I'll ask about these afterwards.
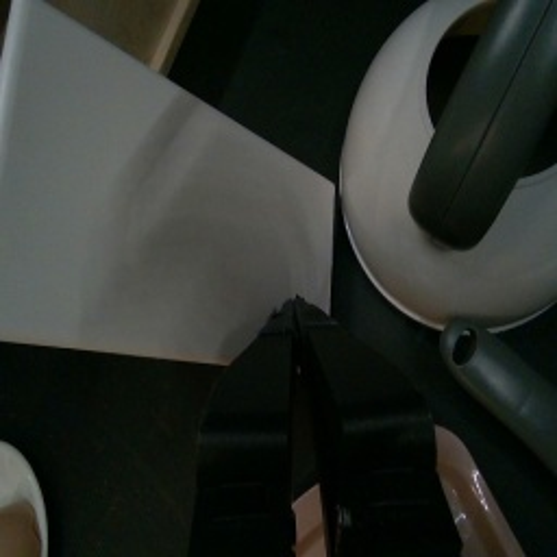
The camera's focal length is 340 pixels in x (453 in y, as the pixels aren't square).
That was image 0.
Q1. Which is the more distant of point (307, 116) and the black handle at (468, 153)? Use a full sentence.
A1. Of point (307, 116) and the black handle at (468, 153), the one with the larger depth is point (307, 116).

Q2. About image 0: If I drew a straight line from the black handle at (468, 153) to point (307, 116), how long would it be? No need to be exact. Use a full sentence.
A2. The black handle at (468, 153) and point (307, 116) sit about 13 centimeters from each other.

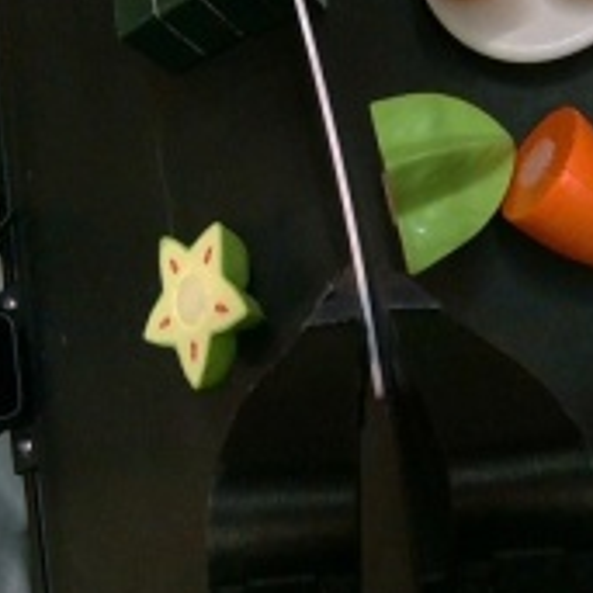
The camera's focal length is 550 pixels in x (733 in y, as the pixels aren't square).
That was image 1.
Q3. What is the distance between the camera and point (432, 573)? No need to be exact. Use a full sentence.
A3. Relative to the camera, point (432, 573) sits at a depth of 11 centimeters.

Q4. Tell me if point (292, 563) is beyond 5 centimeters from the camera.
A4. yes

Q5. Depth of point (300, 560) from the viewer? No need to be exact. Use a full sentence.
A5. From where the picture was taken, point (300, 560) is about 7 centimeters away.

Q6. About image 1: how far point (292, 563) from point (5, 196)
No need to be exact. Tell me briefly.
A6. Between point (292, 563) and point (5, 196), the distance is 33 centimeters.

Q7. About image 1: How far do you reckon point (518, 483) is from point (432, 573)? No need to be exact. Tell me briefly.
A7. The estimated distance from point (432, 573) to point (518, 483) is 4 centimeters.

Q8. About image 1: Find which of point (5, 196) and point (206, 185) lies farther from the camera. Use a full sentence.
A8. Between point (5, 196) and point (206, 185), the one lying at greater depth is point (5, 196).

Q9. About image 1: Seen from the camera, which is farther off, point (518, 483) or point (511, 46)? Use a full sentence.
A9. Given point (518, 483) and point (511, 46), the farther one from the lens is point (511, 46).

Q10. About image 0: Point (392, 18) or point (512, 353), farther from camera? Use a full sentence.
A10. Between point (392, 18) and point (512, 353), the one lying at greater depth is point (392, 18).

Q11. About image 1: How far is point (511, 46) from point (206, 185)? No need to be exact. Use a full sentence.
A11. The direct distance between point (511, 46) and point (206, 185) works out to 15 centimeters.

